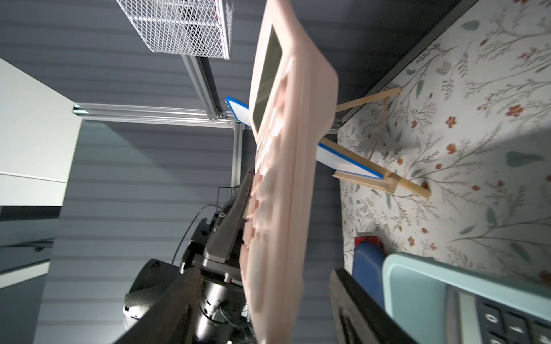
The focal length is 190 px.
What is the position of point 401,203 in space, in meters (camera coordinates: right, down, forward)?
(0.281, 0.068, 0.405)

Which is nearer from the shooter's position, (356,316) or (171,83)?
(356,316)

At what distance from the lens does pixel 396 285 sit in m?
0.23

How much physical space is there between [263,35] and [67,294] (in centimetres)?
88.4

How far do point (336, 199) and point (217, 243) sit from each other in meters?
0.61

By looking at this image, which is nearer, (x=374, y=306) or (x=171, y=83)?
(x=374, y=306)

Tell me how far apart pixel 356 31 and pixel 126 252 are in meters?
0.84

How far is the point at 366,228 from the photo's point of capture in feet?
1.70

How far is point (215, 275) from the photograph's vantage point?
17.9 cm

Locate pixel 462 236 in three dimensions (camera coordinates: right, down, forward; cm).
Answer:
(29.1, 9.5, 28.7)

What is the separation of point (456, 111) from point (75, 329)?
1.06 m

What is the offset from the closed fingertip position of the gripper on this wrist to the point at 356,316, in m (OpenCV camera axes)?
(0.031, -0.003, -0.028)

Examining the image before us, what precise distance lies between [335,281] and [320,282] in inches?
25.86

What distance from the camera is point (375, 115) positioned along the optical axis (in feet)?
1.63

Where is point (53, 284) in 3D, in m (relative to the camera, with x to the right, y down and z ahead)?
(-0.655, 0.334, 0.592)

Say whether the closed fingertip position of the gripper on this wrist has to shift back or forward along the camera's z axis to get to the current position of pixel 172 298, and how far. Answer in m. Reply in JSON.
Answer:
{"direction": "back", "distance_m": 0.023}

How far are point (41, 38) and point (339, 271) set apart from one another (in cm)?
69.9

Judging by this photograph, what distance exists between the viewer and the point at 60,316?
0.58 meters

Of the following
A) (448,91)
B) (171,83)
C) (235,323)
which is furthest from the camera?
(171,83)

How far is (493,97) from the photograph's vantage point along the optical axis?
0.26 meters

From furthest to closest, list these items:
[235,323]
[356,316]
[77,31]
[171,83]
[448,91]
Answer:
[171,83]
[77,31]
[448,91]
[235,323]
[356,316]

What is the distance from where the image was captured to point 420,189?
0.34 meters

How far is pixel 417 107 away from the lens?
0.37 m

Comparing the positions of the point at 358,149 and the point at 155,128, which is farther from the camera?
the point at 155,128

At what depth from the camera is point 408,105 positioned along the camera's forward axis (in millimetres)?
393

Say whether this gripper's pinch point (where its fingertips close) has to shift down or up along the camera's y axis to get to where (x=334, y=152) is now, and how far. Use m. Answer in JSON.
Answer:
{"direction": "up", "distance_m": 0.077}

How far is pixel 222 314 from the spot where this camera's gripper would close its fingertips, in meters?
0.14
